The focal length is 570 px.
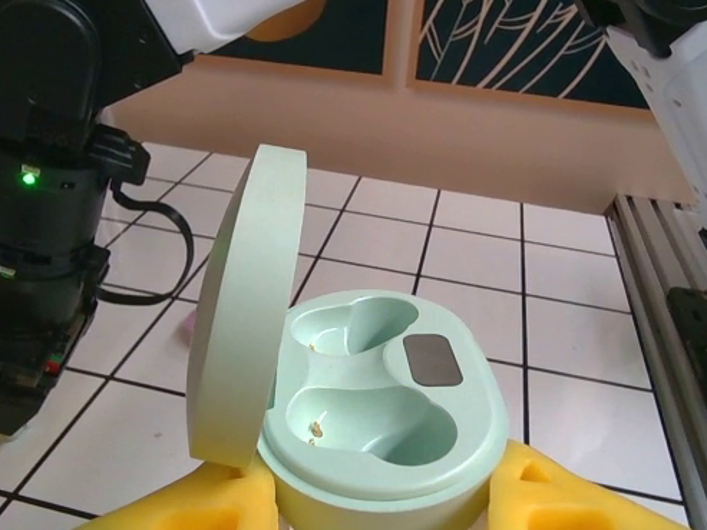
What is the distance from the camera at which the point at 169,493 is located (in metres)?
0.07

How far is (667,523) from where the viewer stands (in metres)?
0.07

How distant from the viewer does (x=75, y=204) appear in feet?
0.85

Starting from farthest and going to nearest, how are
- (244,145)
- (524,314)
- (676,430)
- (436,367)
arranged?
(244,145)
(524,314)
(676,430)
(436,367)

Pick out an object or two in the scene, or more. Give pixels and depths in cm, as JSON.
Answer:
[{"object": "case", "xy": [390, 423], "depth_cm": 9.0}]

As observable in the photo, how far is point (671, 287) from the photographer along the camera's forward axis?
21.06 inches

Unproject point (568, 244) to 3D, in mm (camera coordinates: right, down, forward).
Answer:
(233, -22, 608)

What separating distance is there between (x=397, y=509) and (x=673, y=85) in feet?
0.93

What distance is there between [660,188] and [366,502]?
0.75 meters

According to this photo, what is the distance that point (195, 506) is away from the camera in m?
0.07

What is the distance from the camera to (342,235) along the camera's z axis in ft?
1.95

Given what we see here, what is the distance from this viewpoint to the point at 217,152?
0.81m

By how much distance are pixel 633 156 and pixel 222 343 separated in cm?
73.9

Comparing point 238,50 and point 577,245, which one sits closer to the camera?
point 577,245

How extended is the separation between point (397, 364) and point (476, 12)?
645mm

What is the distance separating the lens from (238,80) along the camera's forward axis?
751mm

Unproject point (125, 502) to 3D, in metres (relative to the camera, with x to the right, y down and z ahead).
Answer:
(-0.135, 0.140, 0.333)

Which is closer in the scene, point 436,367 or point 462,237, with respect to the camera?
point 436,367
